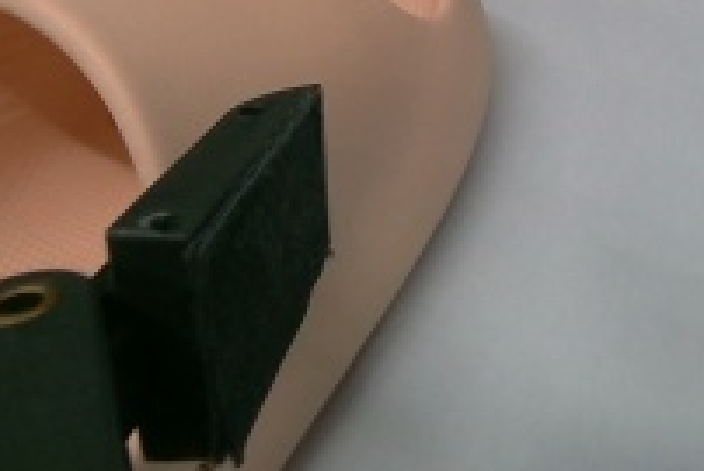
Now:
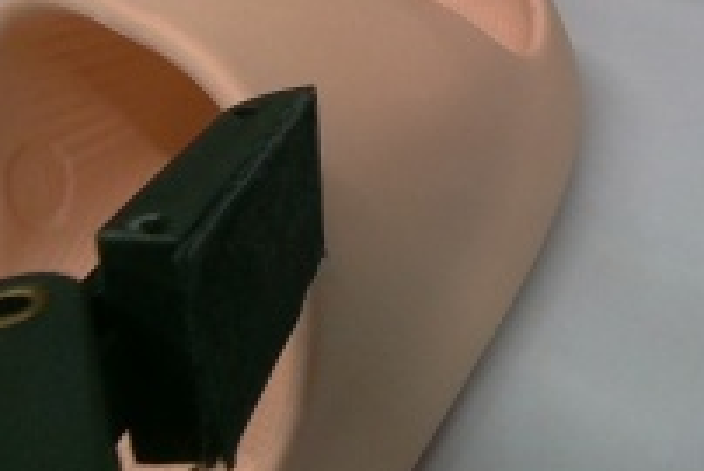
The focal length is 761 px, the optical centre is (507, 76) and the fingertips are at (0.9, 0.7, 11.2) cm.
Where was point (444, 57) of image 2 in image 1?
[345, 24]
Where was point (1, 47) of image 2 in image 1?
out of view
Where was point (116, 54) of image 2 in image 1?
out of view
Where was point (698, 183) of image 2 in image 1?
[618, 146]
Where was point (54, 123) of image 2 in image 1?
out of view
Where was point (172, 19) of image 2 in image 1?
out of view
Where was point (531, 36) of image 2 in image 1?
[437, 2]
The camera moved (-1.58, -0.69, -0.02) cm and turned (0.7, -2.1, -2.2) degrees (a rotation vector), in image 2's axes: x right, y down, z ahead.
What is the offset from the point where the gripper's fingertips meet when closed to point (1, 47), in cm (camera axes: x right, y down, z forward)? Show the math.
In image 1: out of view, so can't triangulate
Depth: about 13.6 cm
Right of the camera = (x - centre x) * depth / focal length = (1 - 507) * 13.6 / 761 = -9.0 cm
Down from the camera = (y - centre y) * depth / focal length = (47 - 76) * 13.6 / 761 = -0.5 cm
From the fingertips = (right, down, depth) - fingertips = (-9.0, -0.5, 13.6) - (0.9, 0.7, 11.2) = (-9.9, -1.2, 2.4) cm
Would the fingertips close on that exact spot? no
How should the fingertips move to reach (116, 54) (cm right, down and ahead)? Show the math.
In image 1: out of view, so can't triangulate
Depth: about 16.1 cm
Right of the camera = (x - centre x) * depth / focal length = (116 - 507) * 16.1 / 761 = -8.3 cm
Down from the camera = (y - centre y) * depth / focal length = (54 - 76) * 16.1 / 761 = -0.5 cm
From the fingertips = (right, down, depth) - fingertips = (-8.3, -0.5, 16.1) - (0.9, 0.7, 11.2) = (-9.2, -1.2, 4.9) cm
Would the fingertips close on that exact spot? no
